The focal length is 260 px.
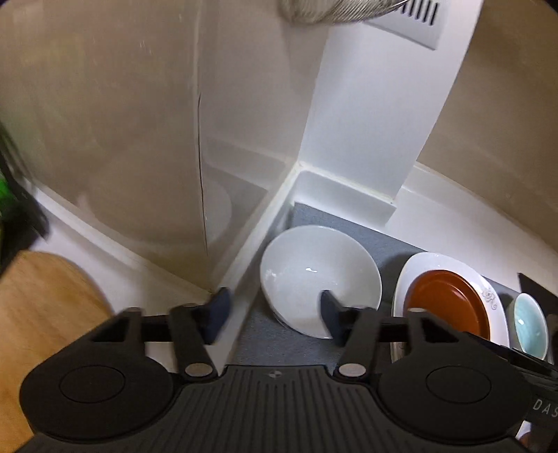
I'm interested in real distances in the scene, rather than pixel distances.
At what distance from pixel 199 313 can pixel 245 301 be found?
15.7 centimetres

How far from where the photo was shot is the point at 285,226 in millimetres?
317

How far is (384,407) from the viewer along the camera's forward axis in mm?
44

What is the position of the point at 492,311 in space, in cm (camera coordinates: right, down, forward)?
(30.0, 10.7, 26.4)

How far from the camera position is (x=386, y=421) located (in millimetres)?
39

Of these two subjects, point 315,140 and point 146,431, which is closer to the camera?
point 146,431

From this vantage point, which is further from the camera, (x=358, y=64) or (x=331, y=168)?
(x=331, y=168)

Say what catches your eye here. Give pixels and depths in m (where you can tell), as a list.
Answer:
- white bowl [319,275]: 0.264 m
- large white floral plate [494,298]: 0.272 m
- grey mat [384,240]: 0.332 m
- white pillar [366,122]: 0.271 m
- wooden board [45,303]
- brown plate [450,301]: 0.277 m

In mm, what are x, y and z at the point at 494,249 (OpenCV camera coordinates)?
(426, 29, 389)

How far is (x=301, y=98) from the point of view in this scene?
0.755 ft

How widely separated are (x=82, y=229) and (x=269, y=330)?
219 mm

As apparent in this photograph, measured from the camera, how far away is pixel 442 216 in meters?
0.414

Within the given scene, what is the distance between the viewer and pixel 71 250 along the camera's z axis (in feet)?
0.820

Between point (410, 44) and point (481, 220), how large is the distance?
1.283 ft

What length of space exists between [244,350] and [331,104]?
0.272 m

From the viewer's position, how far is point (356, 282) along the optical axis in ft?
0.810

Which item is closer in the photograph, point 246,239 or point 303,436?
point 303,436

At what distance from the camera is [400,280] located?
262 mm
